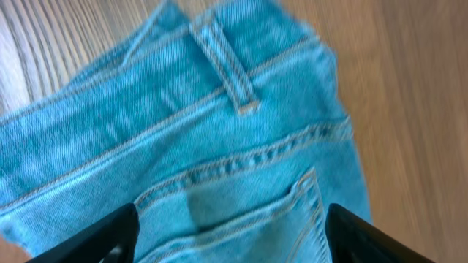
**Along the gripper's forward direction, how far do the fingertips have left to the jeans near [195, 128], in mm? Leave out the unit.**
98

**The jeans near [195, 128] left of the gripper? Write 1 for yes and 0 for no.**
1

